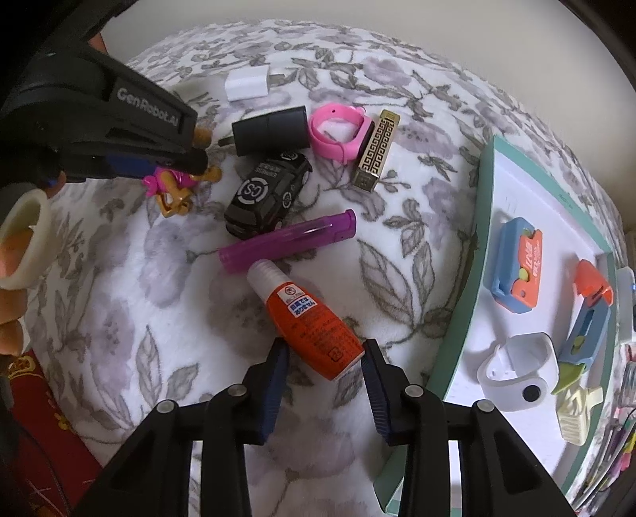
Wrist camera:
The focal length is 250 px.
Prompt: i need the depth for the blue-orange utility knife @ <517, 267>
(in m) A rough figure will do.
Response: ~0.13 metres

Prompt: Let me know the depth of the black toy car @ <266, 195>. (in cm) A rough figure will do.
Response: ~13 centimetres

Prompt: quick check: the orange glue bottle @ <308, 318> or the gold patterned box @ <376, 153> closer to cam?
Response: the orange glue bottle

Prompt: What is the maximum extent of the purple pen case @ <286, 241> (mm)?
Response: ~80 millimetres

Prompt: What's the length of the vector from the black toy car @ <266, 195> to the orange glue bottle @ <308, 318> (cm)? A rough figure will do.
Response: ~7 centimetres

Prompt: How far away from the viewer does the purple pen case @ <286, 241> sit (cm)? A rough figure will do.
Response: ~13 centimetres

